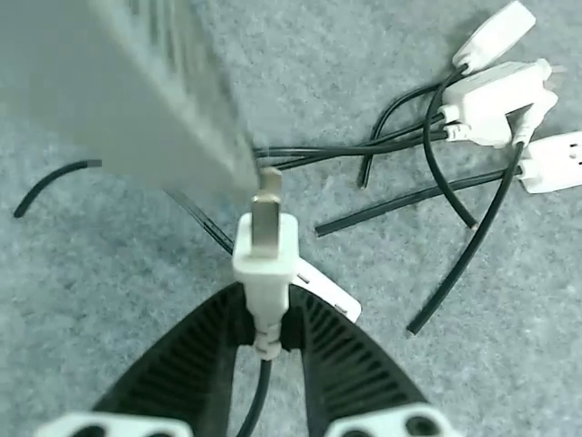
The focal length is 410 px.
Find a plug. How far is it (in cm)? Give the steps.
Location: (504, 29)
Opposite edges: (481, 25), (504, 52)
Apparent size = sqrt((504 - 481)^2 + (52 - 25)^2) = 35 px
Real size ≈ 2.1 cm
Depth = focal length * real size / apparent size = 410 * 2.1 / 35 = 24.6 cm
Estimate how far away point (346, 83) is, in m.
0.24
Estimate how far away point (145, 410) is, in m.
0.08
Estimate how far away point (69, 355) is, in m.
0.17
